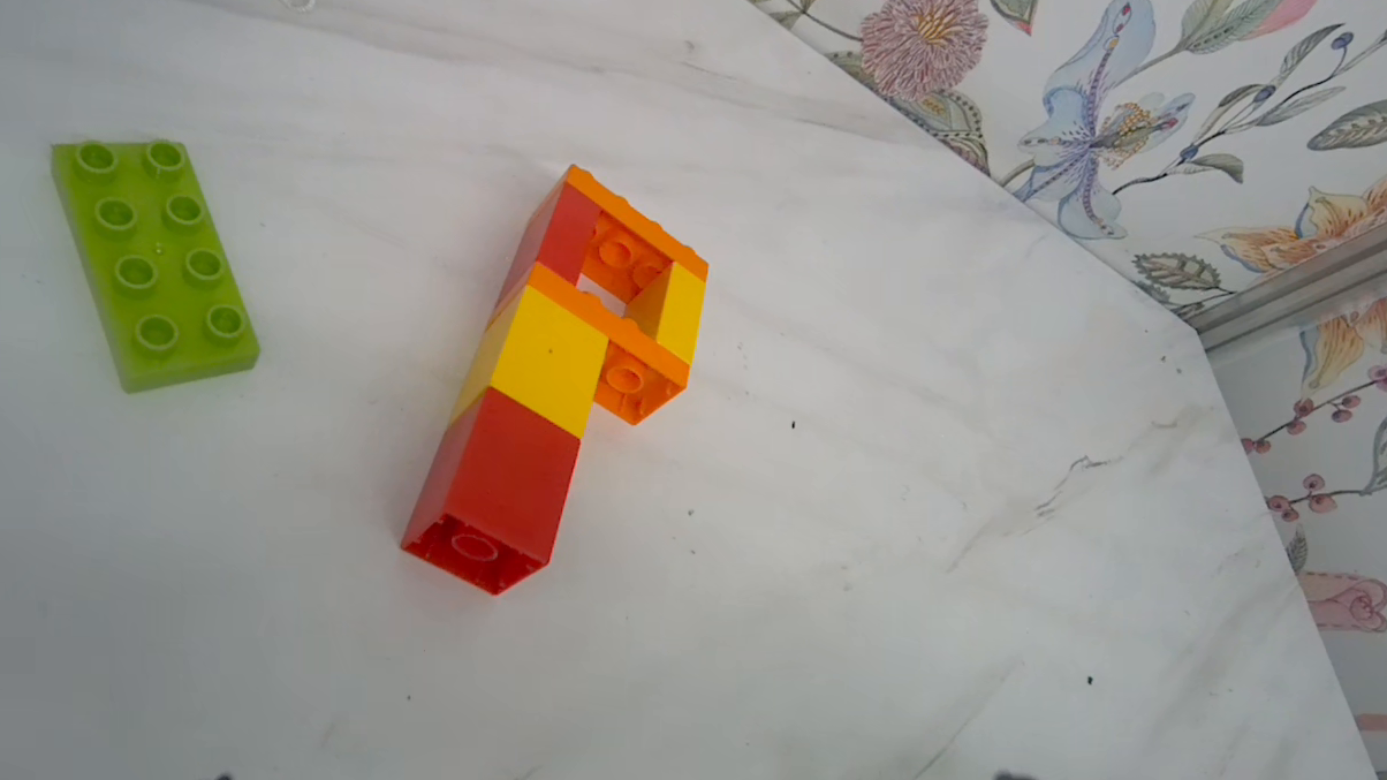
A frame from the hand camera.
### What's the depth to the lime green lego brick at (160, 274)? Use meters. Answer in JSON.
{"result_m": 0.199}

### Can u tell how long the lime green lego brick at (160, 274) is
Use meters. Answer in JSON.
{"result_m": 0.065}

